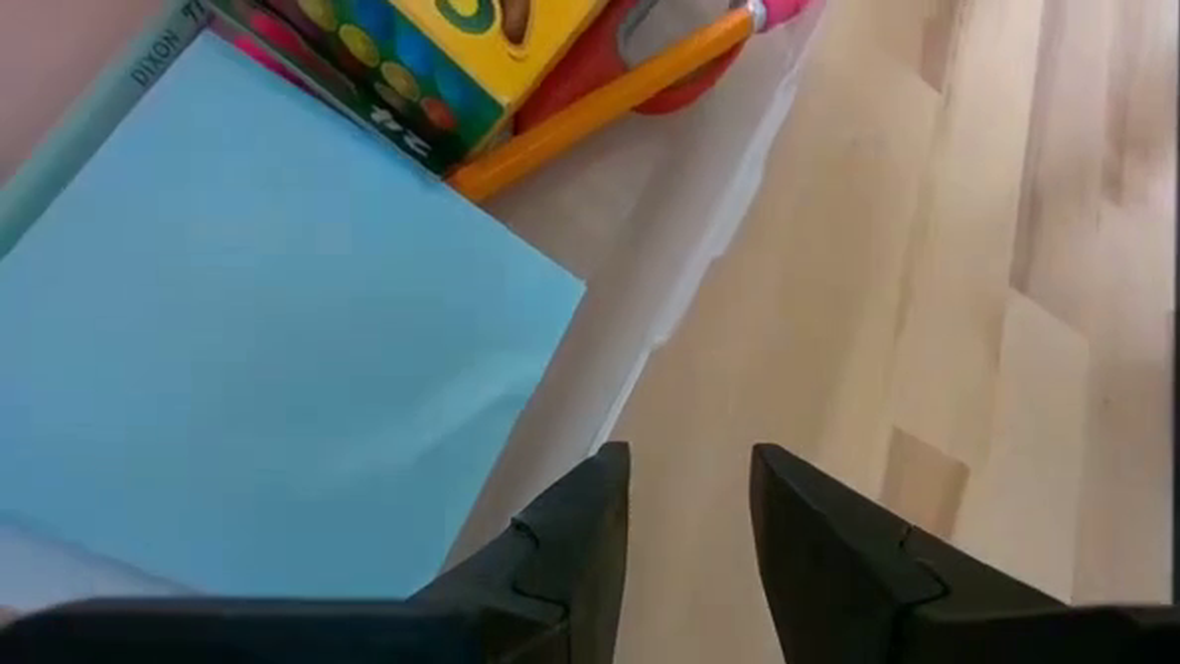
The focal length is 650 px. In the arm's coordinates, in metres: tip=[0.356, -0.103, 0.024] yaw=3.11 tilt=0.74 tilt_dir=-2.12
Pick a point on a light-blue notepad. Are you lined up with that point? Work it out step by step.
Light-blue notepad: pixel (285, 325)
Where the gripper would land if it went straight down: (616, 493)
Offset right in the picture ≈ -0.068 m
Offset up in the picture ≈ 0.025 m
Picture right, in the arm's axes = (cos(yaw), sin(yaw)) = (cos(3.11), sin(3.11)) = (-1.000, 0.032)
Picture up, in the arm's axes = (-sin(yaw), cos(yaw)) = (-0.032, -1.000)
Move = offset right × picture right + offset up × picture up = -0.068 × (-1.000, 0.032) + 0.025 × (-0.032, -1.000) = (0.067, -0.027) m
Goal = tip + move = (0.356, -0.103) + (0.067, -0.027) = (0.423, -0.130) m
Length of the move = √(0.067² + (-0.027)²) = 0.072 m
Lined up (within 0.02 m)? 0.072 ≥ 0.02, so no
